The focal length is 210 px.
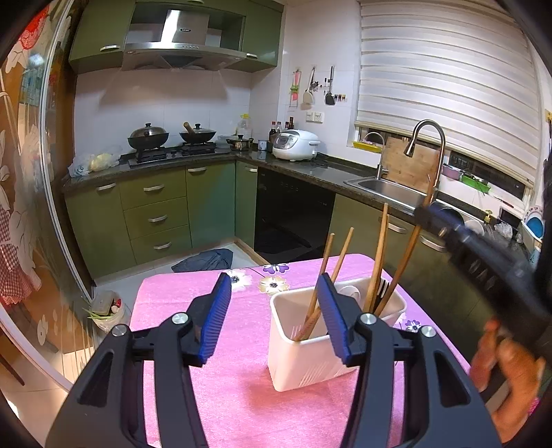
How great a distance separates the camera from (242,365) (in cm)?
26.9

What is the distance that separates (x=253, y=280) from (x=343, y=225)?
656 millimetres

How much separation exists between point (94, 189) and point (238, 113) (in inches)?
61.43

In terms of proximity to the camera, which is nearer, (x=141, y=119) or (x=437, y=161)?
(x=437, y=161)

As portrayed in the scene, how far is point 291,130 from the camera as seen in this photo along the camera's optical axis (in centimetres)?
135.1

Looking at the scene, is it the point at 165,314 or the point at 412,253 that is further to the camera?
the point at 412,253

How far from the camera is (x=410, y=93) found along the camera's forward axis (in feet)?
3.219

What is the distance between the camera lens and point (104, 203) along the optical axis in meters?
1.013

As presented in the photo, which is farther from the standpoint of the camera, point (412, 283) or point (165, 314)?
point (412, 283)

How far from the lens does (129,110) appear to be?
4.117 ft

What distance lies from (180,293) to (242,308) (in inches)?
5.17

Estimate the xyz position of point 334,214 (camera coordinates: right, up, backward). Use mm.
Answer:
(294, 58, -996)

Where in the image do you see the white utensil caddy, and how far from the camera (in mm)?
(310,358), 178 mm

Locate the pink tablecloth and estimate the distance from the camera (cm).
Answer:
(241, 406), 20.6 cm

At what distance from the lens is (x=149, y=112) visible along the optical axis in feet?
4.533

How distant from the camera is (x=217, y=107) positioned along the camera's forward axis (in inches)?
70.36

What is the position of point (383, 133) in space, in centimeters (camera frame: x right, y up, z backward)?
(77.7, 65.9, -125.7)

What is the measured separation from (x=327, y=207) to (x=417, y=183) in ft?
2.034

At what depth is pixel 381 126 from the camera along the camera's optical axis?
4.041ft
